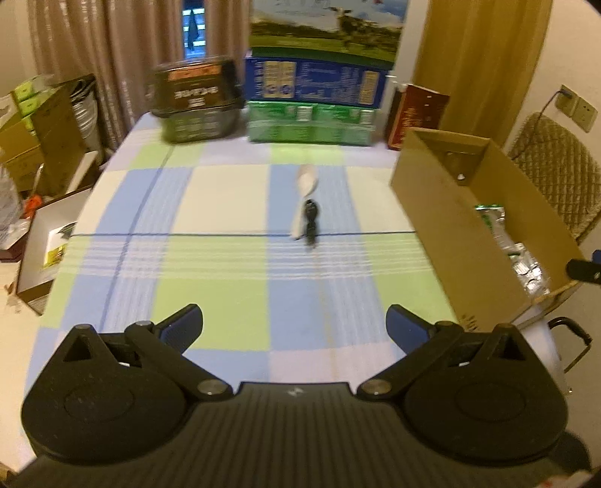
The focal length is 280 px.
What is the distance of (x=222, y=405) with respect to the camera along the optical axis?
0.053 meters

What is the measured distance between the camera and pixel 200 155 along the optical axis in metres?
0.521

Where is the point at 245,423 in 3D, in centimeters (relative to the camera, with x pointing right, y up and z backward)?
(-1.1, -3.8, -4.8)

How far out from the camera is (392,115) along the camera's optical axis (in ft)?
1.806

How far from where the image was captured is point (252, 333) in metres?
0.309

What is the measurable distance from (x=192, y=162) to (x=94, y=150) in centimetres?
118.0

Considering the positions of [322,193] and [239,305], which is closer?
[239,305]

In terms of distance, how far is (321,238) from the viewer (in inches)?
16.11

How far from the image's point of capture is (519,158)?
70.3 cm

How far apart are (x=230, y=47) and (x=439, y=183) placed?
1.350 meters

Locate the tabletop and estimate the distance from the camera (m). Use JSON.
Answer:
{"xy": [210, 263], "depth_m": 0.366}

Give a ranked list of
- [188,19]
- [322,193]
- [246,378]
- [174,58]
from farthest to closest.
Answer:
[174,58] → [188,19] → [322,193] → [246,378]

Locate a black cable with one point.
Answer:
(311, 222)

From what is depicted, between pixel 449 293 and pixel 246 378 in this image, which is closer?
pixel 246 378

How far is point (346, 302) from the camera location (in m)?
0.345

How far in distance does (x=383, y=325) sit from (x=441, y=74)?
0.723m

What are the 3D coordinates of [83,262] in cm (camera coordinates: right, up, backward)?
(-32.9, -3.6, -34.2)

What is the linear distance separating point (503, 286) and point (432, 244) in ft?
0.494

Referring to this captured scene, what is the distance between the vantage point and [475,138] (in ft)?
1.394
